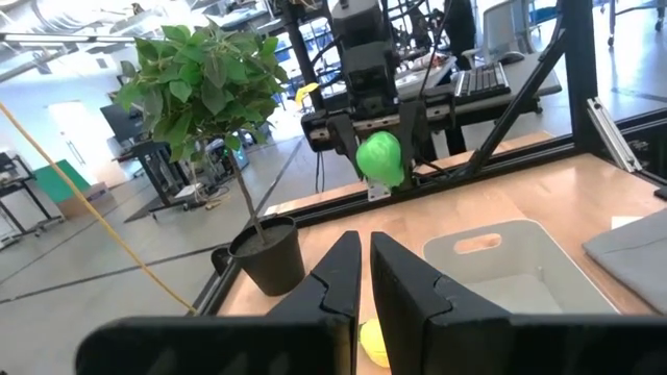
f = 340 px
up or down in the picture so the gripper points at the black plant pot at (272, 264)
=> down
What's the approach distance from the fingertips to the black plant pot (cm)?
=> approx. 36.0 centimetres
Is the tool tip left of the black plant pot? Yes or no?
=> no
